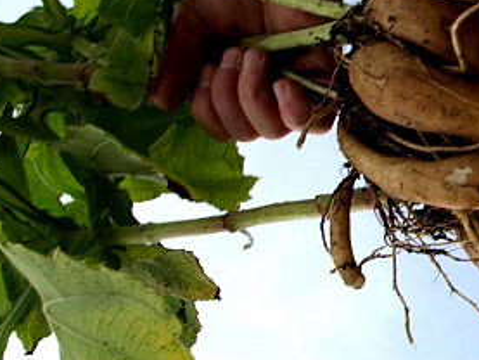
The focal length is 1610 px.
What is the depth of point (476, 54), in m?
0.838
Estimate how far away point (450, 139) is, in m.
0.859
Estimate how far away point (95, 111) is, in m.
0.925
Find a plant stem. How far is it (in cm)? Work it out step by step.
Pixel: (239, 218)
Edge pixels: (108, 239), (374, 198)
Span in pixels = √((374 − 108)² + (239 − 198)²) = 269 px
Actual span ≈ 15.7 cm
Depth = focal length × actual span ÷ span in pixels = 1610 × 15.7 ÷ 269 = 94.0 cm
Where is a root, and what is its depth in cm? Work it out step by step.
Pixel: (344, 234)
Edge pixels: (341, 182), (350, 286)
Span in pixels = √((350 − 341)² + (286 − 182)²) = 104 px
Actual span ≈ 5.9 cm
Depth = focal length × actual span ÷ span in pixels = 1610 × 5.9 ÷ 104 = 91.3 cm
